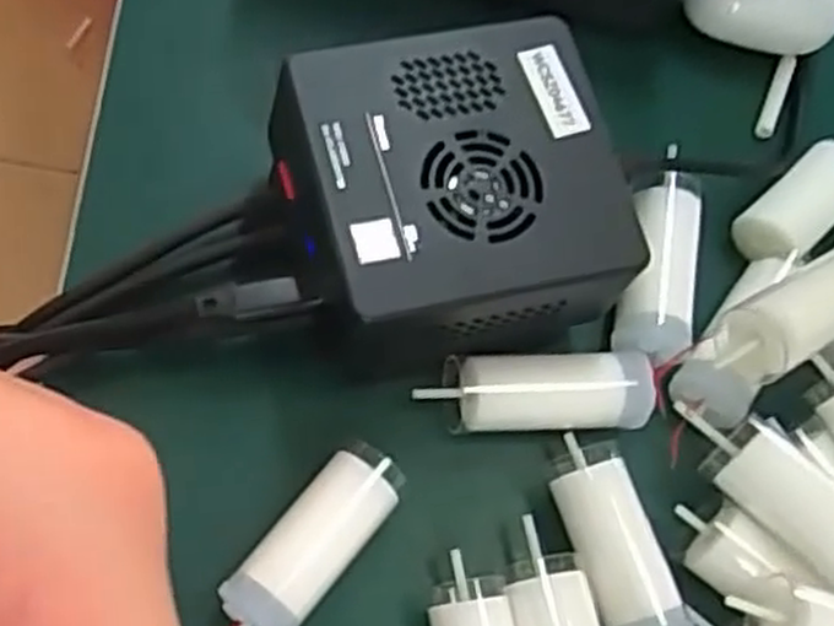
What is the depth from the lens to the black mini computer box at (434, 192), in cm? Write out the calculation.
Edges: (289, 223), (623, 173)
Physical size parallel to the image plane: about 8.8 cm
Apparent size = sqrt((623 - 289)^2 + (223 - 173)^2) = 338 px
Focal length: about 970 px
Distance from the camera = focal length * physical size / apparent size = 970 * 8.8 / 338 = 25.3 cm
